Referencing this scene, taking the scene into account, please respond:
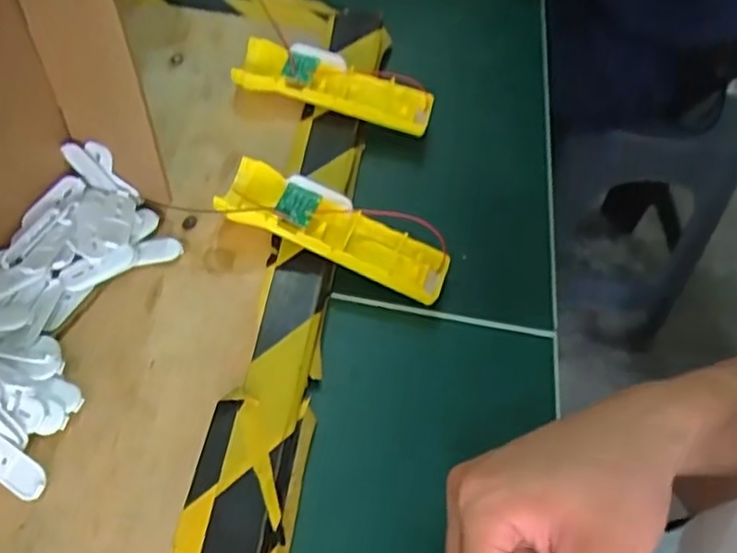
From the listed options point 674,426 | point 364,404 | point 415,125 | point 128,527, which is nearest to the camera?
point 674,426

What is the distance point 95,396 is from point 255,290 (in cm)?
11.8

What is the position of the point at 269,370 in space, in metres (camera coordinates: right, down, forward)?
(-0.059, 0.056, 0.401)

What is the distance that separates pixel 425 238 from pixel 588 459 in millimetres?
222

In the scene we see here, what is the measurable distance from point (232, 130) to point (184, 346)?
0.21 m

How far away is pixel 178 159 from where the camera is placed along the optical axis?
50.4 centimetres

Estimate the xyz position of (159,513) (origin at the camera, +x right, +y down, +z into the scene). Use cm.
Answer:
(-11.0, 12.4, 34.6)

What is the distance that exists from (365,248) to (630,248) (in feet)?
4.48

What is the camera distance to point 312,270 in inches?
17.92

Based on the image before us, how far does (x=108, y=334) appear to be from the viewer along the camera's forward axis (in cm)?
40.8

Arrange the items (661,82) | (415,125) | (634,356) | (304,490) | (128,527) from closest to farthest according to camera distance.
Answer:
(128,527)
(304,490)
(415,125)
(661,82)
(634,356)

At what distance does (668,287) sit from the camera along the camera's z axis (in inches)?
52.03

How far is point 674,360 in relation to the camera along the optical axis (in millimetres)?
1439

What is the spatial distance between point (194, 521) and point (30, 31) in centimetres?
29.1

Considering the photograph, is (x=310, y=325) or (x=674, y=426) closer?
(x=674, y=426)

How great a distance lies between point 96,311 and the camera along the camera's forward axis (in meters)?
0.42

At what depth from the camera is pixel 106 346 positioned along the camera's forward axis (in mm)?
403

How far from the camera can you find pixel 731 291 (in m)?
1.59

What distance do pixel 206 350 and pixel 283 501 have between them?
10.5cm

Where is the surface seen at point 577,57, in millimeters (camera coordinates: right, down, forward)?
(280, -294, 933)

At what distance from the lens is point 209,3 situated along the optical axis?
2.092ft

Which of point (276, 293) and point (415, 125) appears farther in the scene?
point (415, 125)

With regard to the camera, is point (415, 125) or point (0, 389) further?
point (415, 125)
